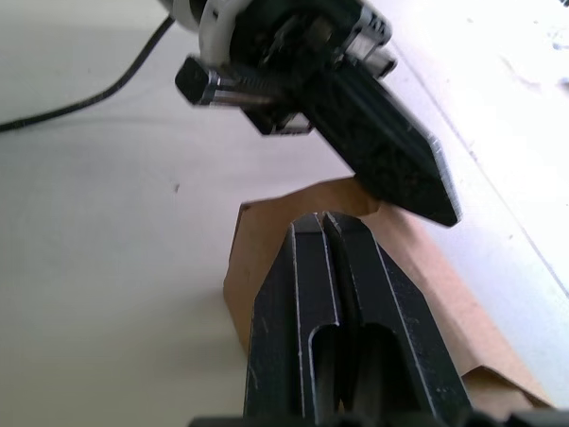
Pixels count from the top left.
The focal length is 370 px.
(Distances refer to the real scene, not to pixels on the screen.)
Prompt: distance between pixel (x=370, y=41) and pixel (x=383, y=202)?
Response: 6.5 cm

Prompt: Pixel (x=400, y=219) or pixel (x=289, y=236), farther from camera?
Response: pixel (x=400, y=219)

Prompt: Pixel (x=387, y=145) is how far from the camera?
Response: 13.0 cm

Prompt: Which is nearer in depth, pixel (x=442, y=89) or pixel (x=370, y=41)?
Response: pixel (x=370, y=41)

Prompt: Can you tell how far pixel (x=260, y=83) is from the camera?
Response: 12.7 cm

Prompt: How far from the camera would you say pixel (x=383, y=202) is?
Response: 13.8 cm

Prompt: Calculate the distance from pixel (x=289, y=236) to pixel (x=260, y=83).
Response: 7.0 cm

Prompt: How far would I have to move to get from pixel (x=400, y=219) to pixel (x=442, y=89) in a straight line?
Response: 26.4 cm

